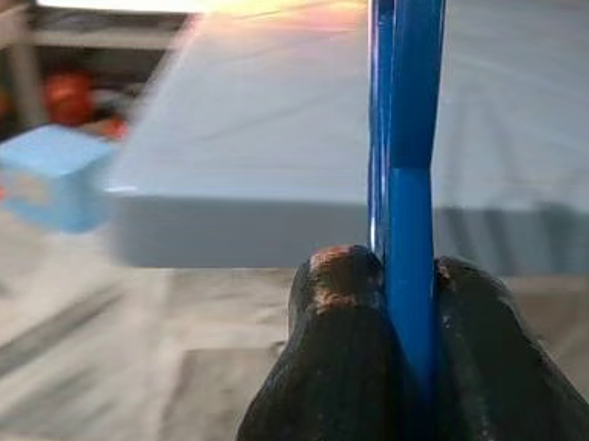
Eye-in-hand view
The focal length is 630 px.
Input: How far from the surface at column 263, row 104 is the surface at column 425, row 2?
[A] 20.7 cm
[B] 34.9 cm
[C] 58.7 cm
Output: B
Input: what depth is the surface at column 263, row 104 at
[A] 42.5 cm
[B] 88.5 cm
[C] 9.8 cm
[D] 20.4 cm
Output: A
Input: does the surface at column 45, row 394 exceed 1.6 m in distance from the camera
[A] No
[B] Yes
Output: A
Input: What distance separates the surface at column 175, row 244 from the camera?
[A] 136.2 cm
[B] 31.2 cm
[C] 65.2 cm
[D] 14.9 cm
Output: B
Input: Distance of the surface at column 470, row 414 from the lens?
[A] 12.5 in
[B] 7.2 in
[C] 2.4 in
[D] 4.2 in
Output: C
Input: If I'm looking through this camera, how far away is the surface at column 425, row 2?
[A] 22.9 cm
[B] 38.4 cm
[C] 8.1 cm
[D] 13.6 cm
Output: C
